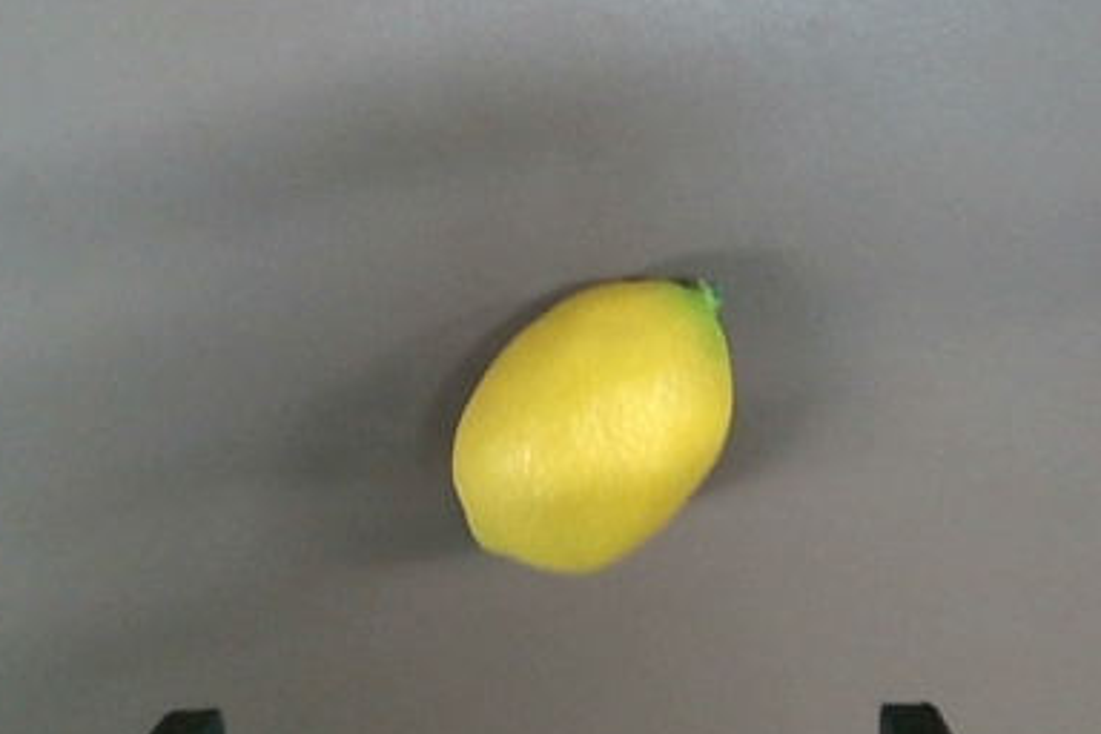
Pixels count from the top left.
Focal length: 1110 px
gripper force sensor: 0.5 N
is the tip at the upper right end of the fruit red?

no, the tip at that end is green.

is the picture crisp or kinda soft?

it's kinda soft and a bit grainy, without much fine detail.

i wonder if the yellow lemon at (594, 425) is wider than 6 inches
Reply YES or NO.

NO

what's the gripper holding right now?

nothing, it's empty

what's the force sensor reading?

0.5 N

